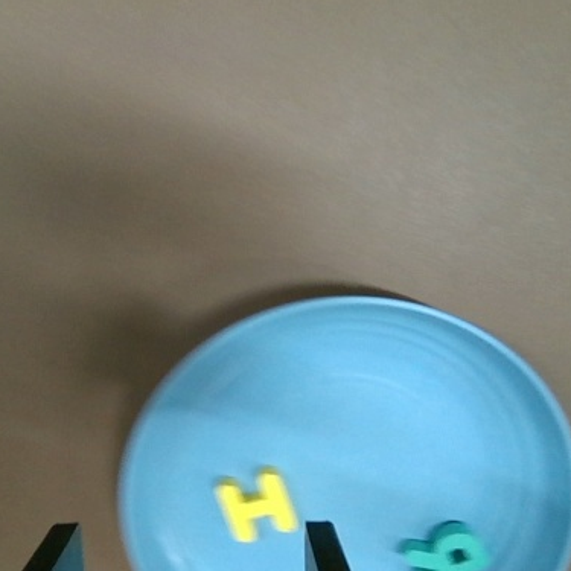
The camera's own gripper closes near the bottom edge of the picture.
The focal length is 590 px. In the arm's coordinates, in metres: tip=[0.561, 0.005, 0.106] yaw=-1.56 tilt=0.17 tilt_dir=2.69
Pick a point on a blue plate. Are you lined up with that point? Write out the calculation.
Blue plate: pixel (378, 417)
Going straight down, the gripper lands at: (222, 401)
Error right in the image ≈ 0.070 m
Error up in the image ≈ -0.009 m
Image right, in the arm's axes = (cos(yaw), sin(yaw)) = (cos(-1.56), sin(-1.56)) = (0.011, -1.000)
Image up, in the arm's axes = (-sin(yaw), cos(yaw)) = (1.000, 0.011)
Move = error right · image right + error up · image up = 0.070 · (0.011, -1.000) + (-0.009) · (1.000, 0.011) = (-0.008, -0.070) m
Goal = tip + move = (0.561, 0.005) + (-0.008, -0.070) = (0.553, -0.065) m
Distance to move = √((-0.008)² + (-0.070)²) = 0.070 m
Lined up (within 0.02 m)? 0.070 ≥ 0.02, so no
